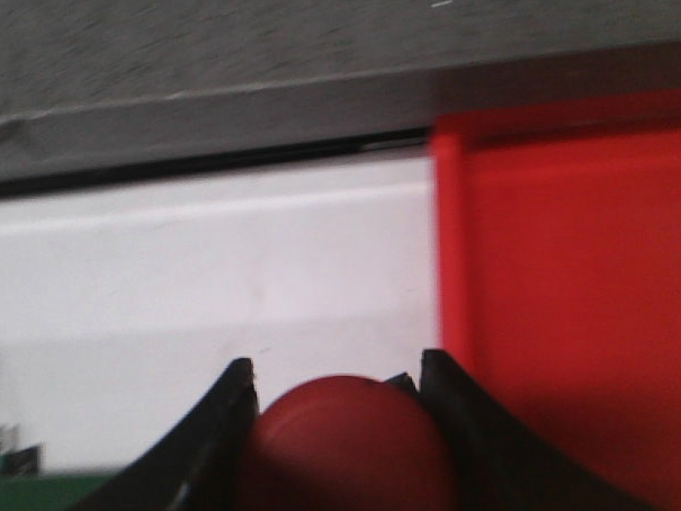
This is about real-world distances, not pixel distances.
The spot at pixel (176, 446) and the spot at pixel (427, 140) are 29.1 cm apart.
From the lens, the spot at pixel (275, 83) is about 26.2 cm away.
From where the picture was taken, the spot at pixel (176, 446) is about 8.2 cm away.
